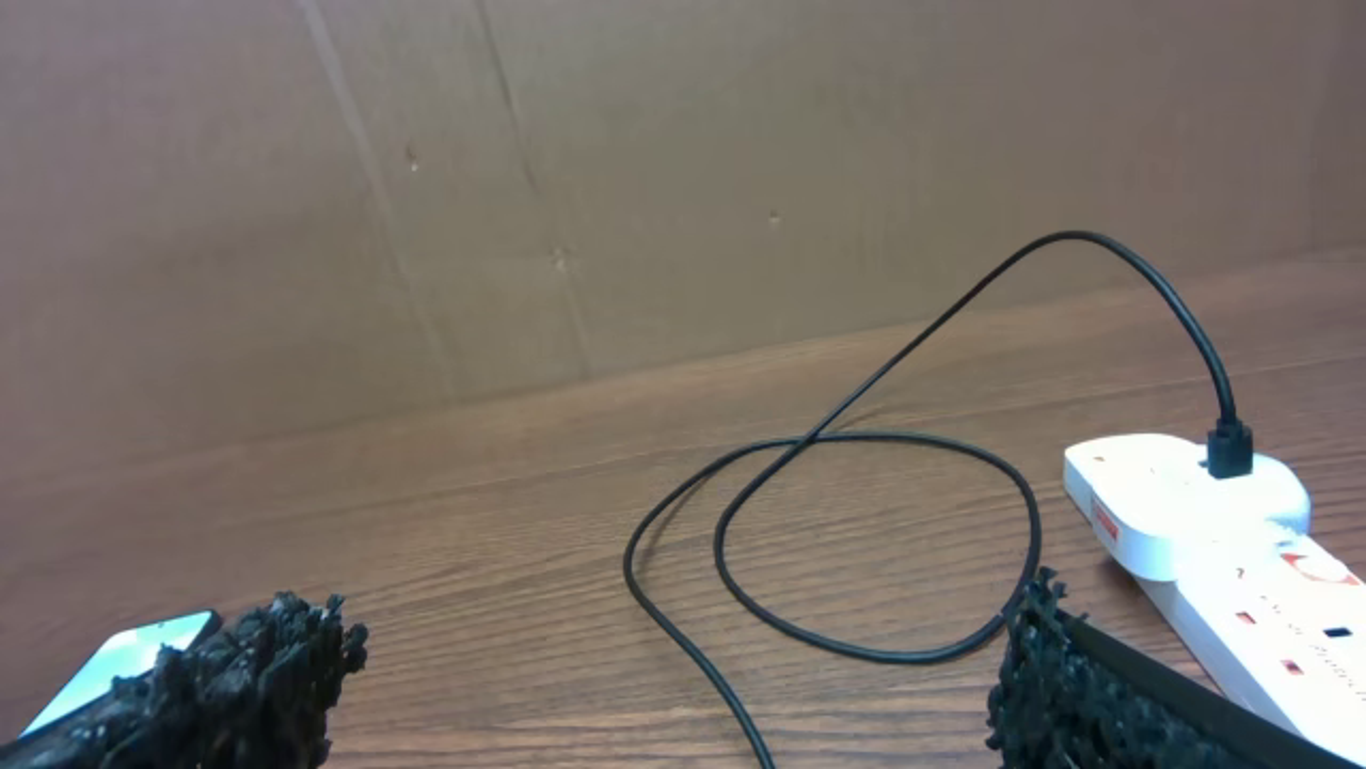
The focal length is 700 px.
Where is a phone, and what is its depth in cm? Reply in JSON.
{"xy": [124, 654], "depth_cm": 42.3}
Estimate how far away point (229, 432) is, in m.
0.728
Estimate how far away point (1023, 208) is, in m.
0.567
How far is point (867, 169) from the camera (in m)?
0.565
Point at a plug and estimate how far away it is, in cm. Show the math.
Pixel: (1230, 436)
Endpoints: (1229, 421), (1229, 477)
Size in the image = 477 - 421 = 56 px
Real size: about 2.2 cm
Depth = focal length * real size / size in the image = 700 * 2.2 / 56 = 27.5 cm
